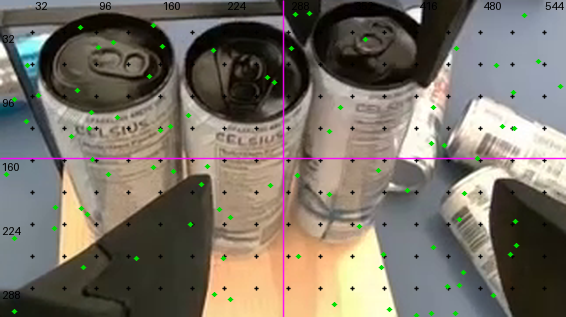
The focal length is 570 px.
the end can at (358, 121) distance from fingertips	146 millimeters.
